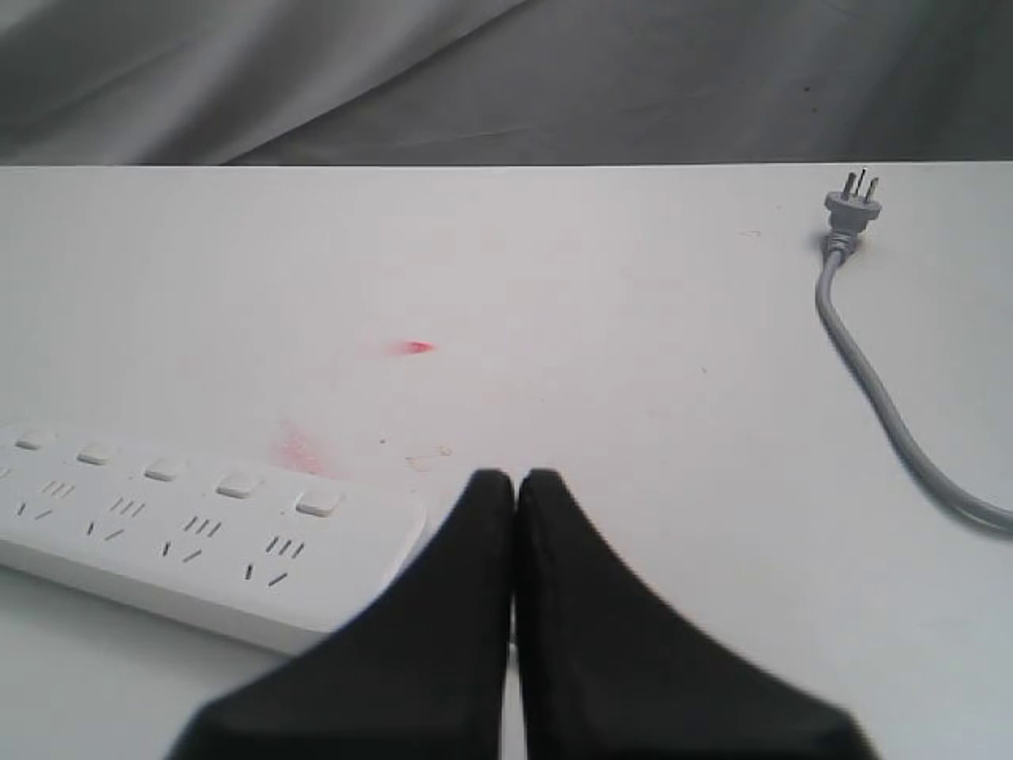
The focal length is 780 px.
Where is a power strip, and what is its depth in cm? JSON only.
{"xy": [192, 531], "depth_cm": 32.9}
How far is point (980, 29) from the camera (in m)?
1.02
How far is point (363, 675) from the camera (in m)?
0.06
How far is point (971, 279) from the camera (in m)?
0.48
